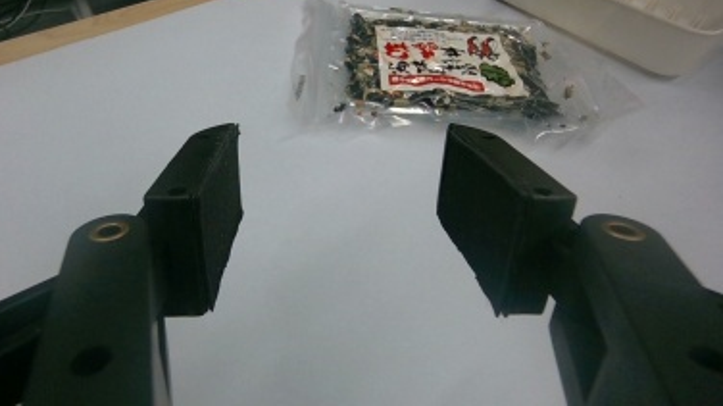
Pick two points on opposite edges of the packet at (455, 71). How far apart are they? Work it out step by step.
Actual size ≈ 25.1 cm
Edges: (296, 57), (585, 84)
Size in the image = √((585 - 296)² + (84 - 57)²) = 290 px
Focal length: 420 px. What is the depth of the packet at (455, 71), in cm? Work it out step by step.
Distance = focal length · actual size / size in the image = 420 · 25.1 / 290 = 36.4 cm
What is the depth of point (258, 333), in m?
0.215
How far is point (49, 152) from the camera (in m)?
0.292
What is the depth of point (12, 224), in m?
0.252
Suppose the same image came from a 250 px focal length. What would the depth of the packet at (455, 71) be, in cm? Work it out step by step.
Distance = focal length · actual size / size in the image = 250 · 25.1 / 290 = 21.6 cm
